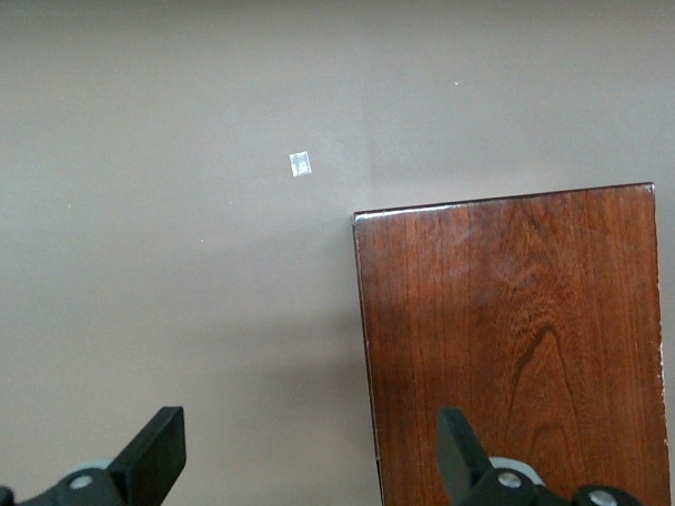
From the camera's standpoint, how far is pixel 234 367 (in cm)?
58.4

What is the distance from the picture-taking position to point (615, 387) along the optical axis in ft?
1.220

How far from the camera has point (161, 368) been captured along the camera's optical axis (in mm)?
584

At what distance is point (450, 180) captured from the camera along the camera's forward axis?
56.8cm

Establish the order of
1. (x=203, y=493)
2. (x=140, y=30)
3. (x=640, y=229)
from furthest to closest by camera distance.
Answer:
(x=203, y=493) > (x=140, y=30) > (x=640, y=229)

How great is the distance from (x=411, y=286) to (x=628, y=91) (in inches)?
17.42

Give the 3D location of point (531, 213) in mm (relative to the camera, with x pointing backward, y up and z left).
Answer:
(-363, 33, -164)

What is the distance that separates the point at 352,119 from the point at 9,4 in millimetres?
466

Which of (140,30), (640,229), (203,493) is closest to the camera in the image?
(640,229)

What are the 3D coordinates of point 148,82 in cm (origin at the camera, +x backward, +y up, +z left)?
(-56.2, 22.3, 24.8)

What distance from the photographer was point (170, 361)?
584mm

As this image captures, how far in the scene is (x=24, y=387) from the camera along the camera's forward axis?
0.587 metres

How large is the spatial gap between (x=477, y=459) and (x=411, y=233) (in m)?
0.261

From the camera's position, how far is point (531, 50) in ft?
1.823

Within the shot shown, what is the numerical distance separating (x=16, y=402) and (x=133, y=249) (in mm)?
272

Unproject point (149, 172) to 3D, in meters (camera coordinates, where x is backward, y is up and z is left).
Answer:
(-0.569, 0.107, 0.250)

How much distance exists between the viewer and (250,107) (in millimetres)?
563

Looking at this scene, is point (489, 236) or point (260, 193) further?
point (260, 193)

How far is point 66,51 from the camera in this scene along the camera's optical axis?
0.560 meters

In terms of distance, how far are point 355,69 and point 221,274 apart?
323 mm

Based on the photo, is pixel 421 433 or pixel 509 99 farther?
pixel 509 99

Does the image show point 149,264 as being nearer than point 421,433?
No

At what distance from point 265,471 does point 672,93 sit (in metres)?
0.742
